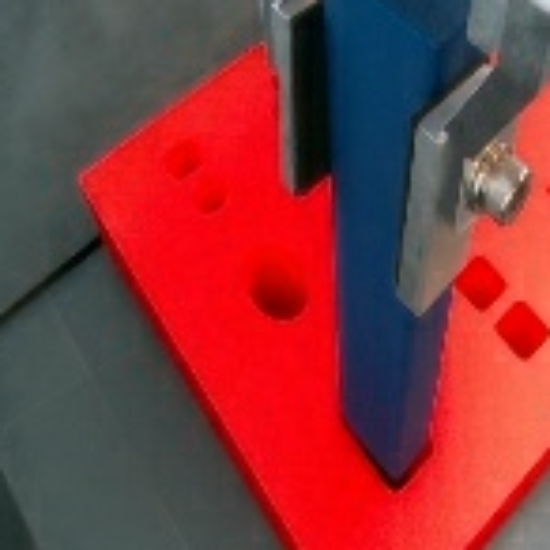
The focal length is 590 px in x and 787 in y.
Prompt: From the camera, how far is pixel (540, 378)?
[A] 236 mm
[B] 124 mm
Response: A

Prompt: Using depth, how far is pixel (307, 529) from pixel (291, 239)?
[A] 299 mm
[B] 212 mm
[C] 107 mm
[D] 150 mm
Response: C

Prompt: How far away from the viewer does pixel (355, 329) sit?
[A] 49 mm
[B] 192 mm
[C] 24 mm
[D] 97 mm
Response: B

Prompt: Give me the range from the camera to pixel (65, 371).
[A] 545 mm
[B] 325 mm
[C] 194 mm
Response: B

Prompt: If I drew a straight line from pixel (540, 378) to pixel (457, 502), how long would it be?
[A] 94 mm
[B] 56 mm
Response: B

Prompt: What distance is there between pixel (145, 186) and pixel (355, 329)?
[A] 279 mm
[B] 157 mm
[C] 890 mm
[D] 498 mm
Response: B

